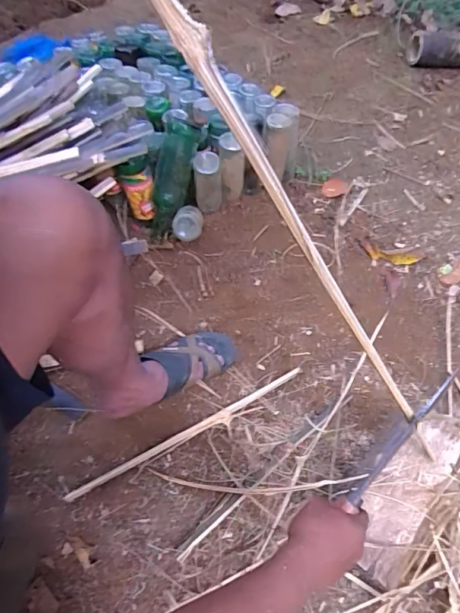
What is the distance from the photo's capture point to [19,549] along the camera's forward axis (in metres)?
0.640

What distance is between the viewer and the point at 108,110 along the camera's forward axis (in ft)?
3.385

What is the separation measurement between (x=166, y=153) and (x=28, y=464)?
657mm

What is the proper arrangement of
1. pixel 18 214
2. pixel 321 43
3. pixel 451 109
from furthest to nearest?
pixel 321 43 > pixel 451 109 > pixel 18 214

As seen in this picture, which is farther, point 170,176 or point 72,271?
point 170,176

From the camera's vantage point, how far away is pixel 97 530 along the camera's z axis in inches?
28.15

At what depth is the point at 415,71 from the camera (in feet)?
4.995

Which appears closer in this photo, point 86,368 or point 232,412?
point 86,368

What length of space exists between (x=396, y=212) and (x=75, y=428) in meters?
0.930

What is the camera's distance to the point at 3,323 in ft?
1.454

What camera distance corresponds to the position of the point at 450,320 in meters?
0.892

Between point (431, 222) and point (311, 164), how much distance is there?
37.8 cm

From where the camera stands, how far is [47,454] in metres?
0.797

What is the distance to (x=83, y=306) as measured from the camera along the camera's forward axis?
0.528 m

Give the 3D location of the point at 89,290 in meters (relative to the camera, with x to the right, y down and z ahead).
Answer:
(-0.159, -0.016, 0.513)

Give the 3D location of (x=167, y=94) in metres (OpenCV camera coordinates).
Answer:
(-0.145, -0.512, 1.089)

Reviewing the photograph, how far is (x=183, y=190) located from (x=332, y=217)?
1.287 feet

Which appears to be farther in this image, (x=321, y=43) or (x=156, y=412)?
(x=321, y=43)

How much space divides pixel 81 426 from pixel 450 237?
960mm

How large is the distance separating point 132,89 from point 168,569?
3.499 ft

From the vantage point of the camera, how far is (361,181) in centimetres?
117.5

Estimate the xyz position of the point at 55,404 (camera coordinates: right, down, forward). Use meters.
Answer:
(-0.328, 0.191, 0.836)

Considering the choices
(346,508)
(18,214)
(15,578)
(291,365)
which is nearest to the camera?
(18,214)
